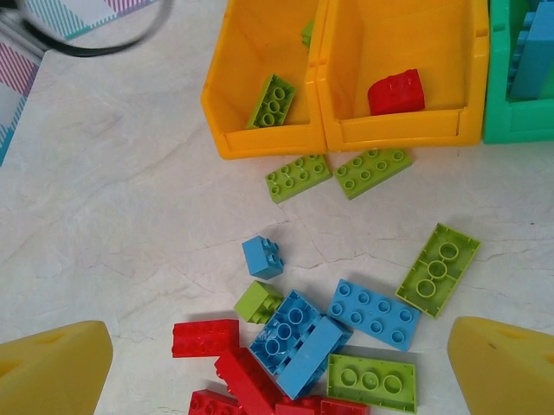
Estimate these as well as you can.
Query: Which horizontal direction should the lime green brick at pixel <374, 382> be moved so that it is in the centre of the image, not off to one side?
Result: Left.
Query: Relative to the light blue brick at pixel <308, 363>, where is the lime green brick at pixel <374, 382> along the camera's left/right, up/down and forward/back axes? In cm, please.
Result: Right by 4.8 centimetres, down by 1.3 centimetres, back by 0.4 centimetres.
